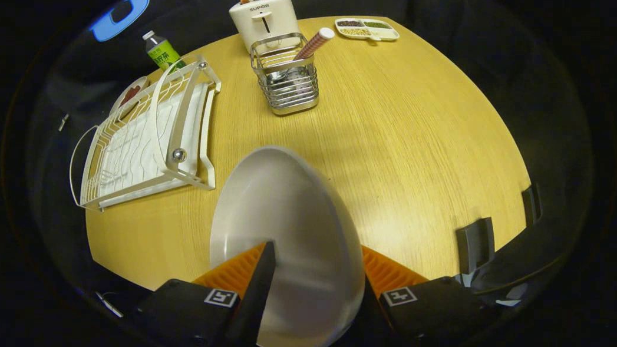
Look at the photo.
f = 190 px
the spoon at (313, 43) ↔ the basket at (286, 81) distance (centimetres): 7.4
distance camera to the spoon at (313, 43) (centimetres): 13.1
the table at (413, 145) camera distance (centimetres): 21.9
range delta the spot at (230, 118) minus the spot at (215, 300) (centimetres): 21.8
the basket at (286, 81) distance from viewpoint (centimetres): 19.8
